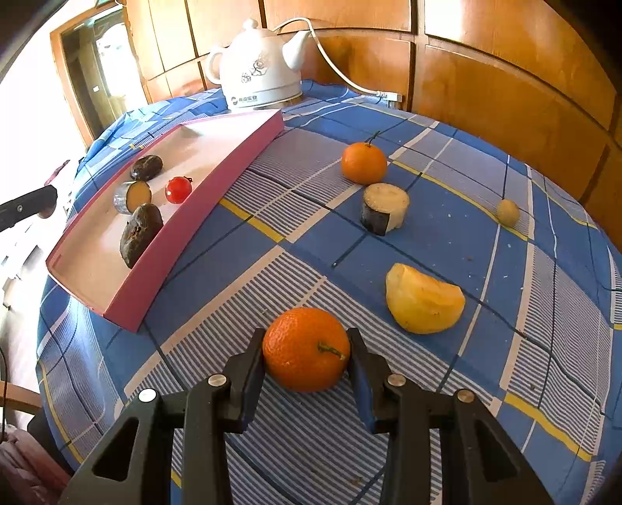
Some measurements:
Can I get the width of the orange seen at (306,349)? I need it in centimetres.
3.7 centimetres
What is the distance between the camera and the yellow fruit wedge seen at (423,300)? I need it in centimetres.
10.8 centimetres
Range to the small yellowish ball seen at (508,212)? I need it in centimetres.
15.8 centimetres
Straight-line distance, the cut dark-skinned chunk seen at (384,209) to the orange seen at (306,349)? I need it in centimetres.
10.9 centimetres
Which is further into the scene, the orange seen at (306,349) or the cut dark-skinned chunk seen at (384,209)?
the cut dark-skinned chunk
